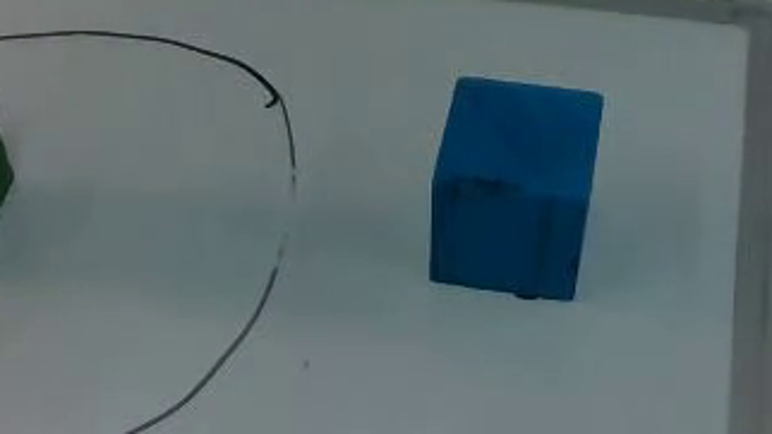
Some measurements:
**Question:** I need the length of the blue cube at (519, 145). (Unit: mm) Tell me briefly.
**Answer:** The real-world length of the blue cube at (519, 145) comes to approximately 68 mm.

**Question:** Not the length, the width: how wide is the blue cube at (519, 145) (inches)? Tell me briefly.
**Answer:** For the blue cube at (519, 145), the width is 1.9 in.

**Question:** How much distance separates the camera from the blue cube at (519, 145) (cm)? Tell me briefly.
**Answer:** In this image, the depth of the blue cube at (519, 145) is roughly 46.6 cm.

